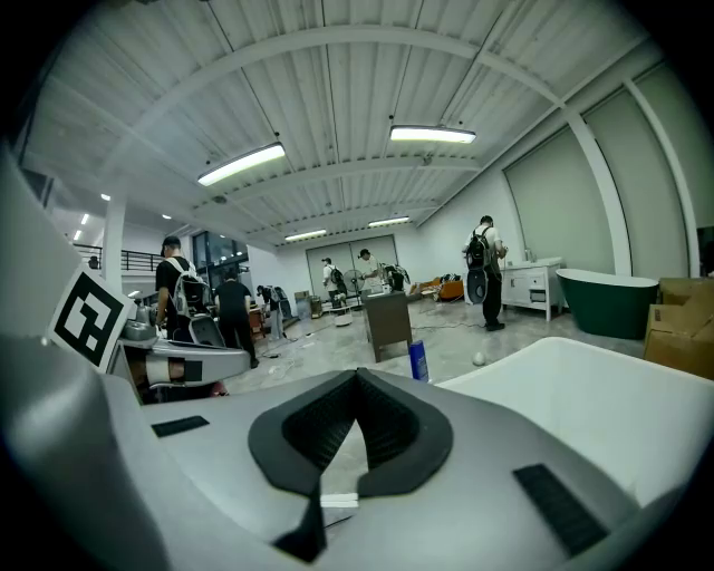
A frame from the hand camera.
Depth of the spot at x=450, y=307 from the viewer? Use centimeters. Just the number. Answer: 354
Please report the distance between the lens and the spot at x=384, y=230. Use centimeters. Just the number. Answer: 497
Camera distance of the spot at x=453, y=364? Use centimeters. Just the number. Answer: 142
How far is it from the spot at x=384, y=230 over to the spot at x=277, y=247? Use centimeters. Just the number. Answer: 336
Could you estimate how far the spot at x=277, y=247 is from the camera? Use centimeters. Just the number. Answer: 489
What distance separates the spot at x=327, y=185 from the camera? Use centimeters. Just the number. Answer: 288
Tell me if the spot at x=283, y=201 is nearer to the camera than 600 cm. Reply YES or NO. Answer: YES.
